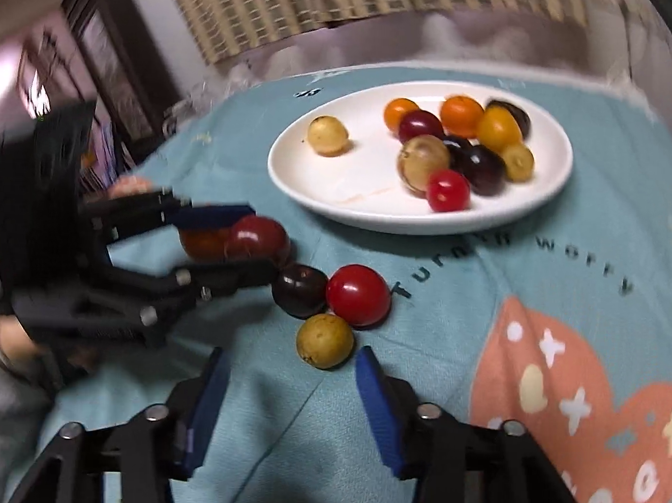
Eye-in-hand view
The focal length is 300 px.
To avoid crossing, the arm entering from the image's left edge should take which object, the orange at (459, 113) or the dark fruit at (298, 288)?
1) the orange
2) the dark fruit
2) the dark fruit
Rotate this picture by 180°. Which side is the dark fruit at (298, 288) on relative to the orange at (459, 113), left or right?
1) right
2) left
1) right
